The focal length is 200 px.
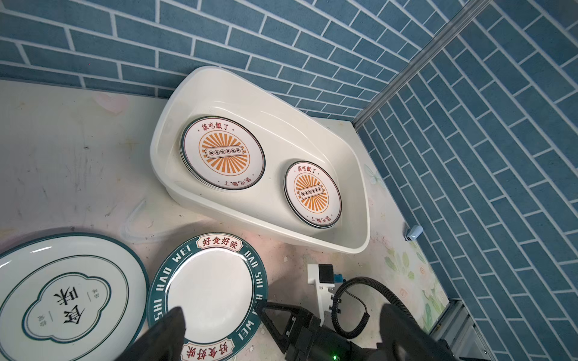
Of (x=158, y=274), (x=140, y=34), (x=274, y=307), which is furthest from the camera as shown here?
(x=140, y=34)

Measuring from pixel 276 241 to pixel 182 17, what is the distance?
428 mm

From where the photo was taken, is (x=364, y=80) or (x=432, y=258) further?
(x=432, y=258)

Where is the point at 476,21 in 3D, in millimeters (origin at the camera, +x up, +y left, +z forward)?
(475, -564, 589)

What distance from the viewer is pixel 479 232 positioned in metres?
0.634

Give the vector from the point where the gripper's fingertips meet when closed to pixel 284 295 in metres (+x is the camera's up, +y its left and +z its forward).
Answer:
(-0.129, -0.006, 0.305)

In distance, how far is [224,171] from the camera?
42.8cm

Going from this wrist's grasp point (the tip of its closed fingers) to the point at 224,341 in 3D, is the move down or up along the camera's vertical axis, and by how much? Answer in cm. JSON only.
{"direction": "down", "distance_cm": 15.9}

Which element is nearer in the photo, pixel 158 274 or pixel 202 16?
pixel 158 274

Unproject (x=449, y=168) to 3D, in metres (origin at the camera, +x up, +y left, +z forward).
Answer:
(0.090, -0.561, 0.676)

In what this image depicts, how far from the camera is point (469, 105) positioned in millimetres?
619

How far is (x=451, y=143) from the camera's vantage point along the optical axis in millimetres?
665

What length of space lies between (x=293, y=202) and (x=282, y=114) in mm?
222

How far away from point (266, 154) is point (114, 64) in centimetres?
33.9

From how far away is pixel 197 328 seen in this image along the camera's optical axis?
1.010ft

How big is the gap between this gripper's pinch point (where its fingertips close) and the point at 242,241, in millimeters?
298

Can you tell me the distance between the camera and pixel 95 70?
0.381 metres

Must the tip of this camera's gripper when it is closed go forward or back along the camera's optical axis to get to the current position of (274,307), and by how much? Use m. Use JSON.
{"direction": "forward", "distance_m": 0.235}

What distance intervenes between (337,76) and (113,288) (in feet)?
2.350

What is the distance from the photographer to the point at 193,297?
320 millimetres

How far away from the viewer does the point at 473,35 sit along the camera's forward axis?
596mm

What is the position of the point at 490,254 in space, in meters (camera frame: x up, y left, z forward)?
(-0.163, -0.643, 0.620)

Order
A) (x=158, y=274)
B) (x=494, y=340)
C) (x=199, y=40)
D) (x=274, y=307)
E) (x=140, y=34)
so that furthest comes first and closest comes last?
1. (x=494, y=340)
2. (x=199, y=40)
3. (x=140, y=34)
4. (x=274, y=307)
5. (x=158, y=274)

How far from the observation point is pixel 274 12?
40.6cm

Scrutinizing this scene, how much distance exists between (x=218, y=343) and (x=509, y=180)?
2.702 ft

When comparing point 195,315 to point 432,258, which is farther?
point 432,258

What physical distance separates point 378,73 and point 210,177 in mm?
666
